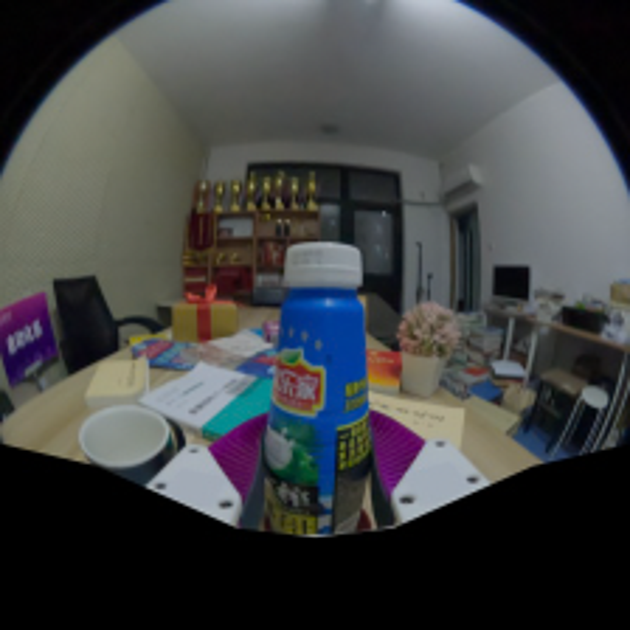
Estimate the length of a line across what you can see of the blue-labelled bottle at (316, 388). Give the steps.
Physical size ≈ 3.8 cm
Edges: (274, 388), (367, 388)
Size in the image = 367 - 274 = 93 px
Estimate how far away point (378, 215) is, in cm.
328.6
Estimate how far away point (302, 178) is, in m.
3.092
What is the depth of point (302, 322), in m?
0.092
